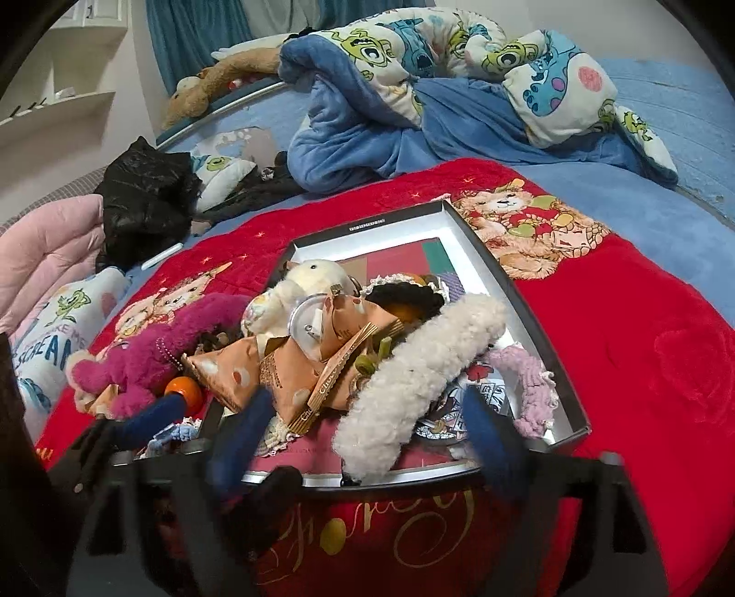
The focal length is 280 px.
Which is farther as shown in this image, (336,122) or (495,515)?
(336,122)

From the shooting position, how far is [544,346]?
0.432 ft

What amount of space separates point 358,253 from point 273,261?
6.49 inches

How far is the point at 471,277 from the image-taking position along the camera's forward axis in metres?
0.247

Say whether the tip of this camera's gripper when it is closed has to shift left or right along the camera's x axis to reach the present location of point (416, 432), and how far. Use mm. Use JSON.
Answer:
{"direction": "right", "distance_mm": 24}

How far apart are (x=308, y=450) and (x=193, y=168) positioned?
136.3cm

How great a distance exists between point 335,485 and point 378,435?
0.166 ft

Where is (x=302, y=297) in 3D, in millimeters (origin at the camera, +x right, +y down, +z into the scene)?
(-46, -10, 198)

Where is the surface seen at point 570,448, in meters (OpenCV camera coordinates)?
(0.093, 0.063, 0.093)

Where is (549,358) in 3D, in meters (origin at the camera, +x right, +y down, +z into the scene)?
(0.097, 0.025, 0.126)

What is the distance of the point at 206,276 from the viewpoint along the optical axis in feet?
1.543

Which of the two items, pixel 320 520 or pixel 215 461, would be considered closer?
pixel 215 461

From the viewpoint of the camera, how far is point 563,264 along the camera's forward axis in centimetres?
23.1

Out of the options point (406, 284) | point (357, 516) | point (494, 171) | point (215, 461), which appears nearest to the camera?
point (215, 461)

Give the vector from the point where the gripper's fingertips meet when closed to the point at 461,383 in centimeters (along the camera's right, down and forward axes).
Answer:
(4.8, 0.1, 0.7)

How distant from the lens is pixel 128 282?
0.632 metres

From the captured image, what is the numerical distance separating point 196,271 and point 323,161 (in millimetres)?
429

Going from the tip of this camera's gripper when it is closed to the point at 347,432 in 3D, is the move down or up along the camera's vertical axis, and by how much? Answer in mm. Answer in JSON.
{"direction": "down", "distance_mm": 19}

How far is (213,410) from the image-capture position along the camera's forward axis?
163mm

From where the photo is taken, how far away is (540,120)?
1.703 feet

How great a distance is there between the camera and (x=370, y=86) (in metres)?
0.559

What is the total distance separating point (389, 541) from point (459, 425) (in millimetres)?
70

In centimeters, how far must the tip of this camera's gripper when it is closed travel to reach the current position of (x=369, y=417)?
1.4

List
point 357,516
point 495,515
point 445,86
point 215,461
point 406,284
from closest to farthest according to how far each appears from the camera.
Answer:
point 215,461
point 495,515
point 357,516
point 406,284
point 445,86

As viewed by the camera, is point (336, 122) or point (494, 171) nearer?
point (494, 171)

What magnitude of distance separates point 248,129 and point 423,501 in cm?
140.2

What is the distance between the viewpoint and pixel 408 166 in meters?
0.661
